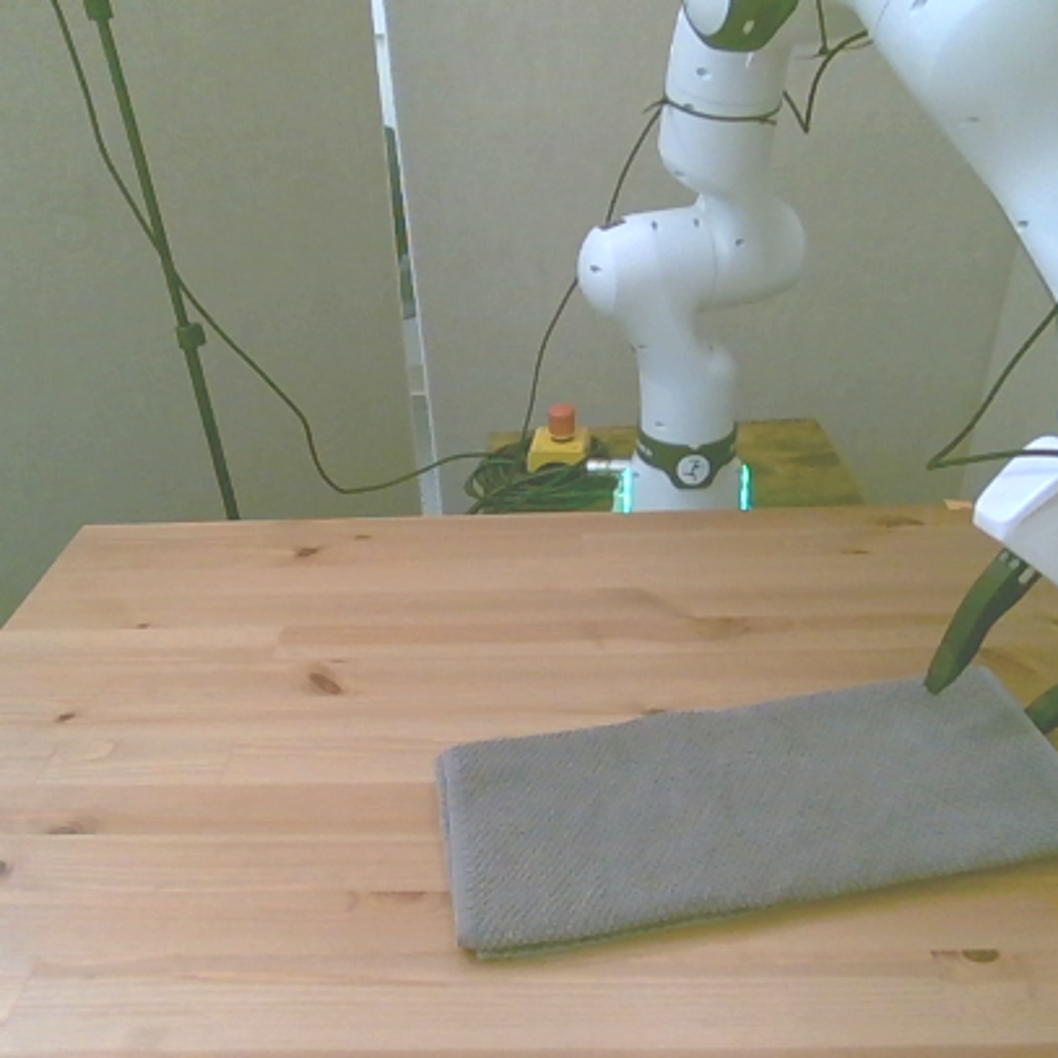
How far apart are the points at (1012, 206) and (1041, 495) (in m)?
0.28
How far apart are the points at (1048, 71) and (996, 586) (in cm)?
35.0
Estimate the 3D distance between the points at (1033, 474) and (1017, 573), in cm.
6.3
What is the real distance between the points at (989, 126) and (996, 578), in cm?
32.1
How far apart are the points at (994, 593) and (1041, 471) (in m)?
0.08
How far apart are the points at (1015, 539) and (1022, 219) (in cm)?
28.2
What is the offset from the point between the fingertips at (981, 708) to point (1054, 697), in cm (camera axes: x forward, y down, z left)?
0.4, -0.7, -5.1
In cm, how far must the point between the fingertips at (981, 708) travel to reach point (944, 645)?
5.5
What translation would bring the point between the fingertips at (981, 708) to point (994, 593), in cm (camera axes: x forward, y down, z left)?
-4.2, -7.7, 1.1
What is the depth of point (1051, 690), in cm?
68.1
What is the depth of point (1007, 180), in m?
0.73
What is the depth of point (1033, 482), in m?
0.59
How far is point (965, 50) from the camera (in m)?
0.65
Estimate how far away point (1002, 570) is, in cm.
62.9
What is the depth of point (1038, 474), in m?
0.59
